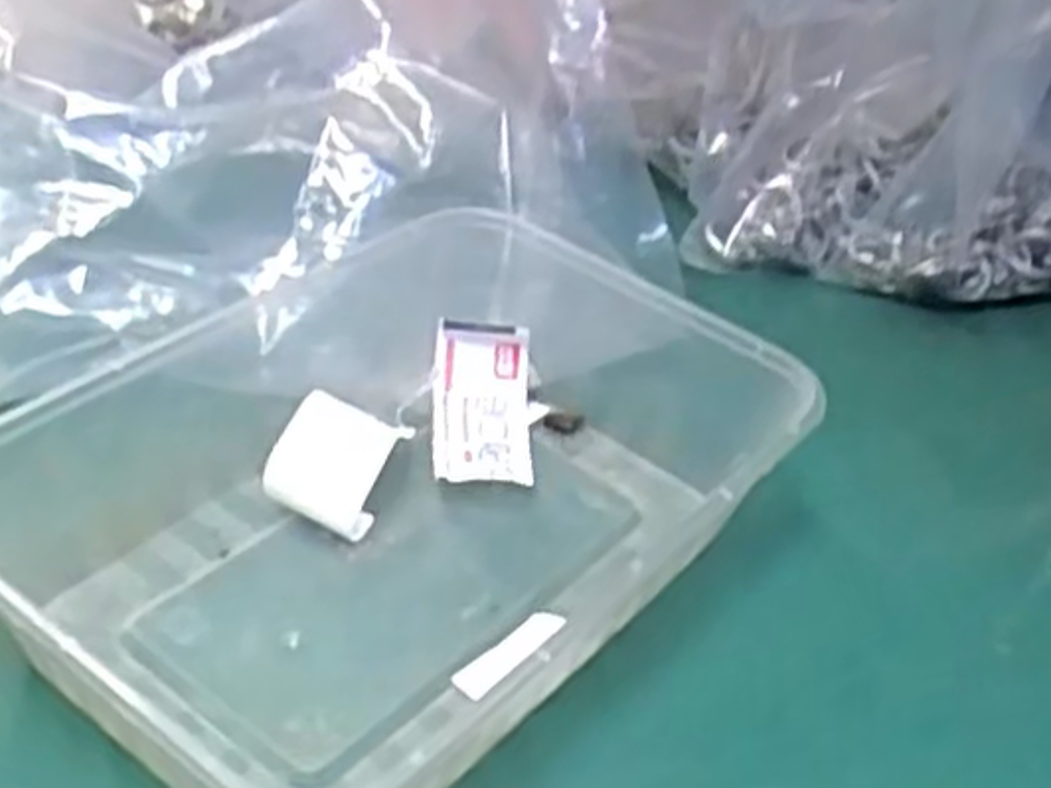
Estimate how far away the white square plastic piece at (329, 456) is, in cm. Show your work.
Edge pixels: (358, 408), (307, 518)
True size ≈ 3.6 cm
Size in the image = √((358 − 307)² + (518 − 408)²) = 121 px
Focal length ≈ 1320 px
Distance from the camera = focal length × true size / size in the image = 1320 × 3.6 / 121 = 39.3 cm
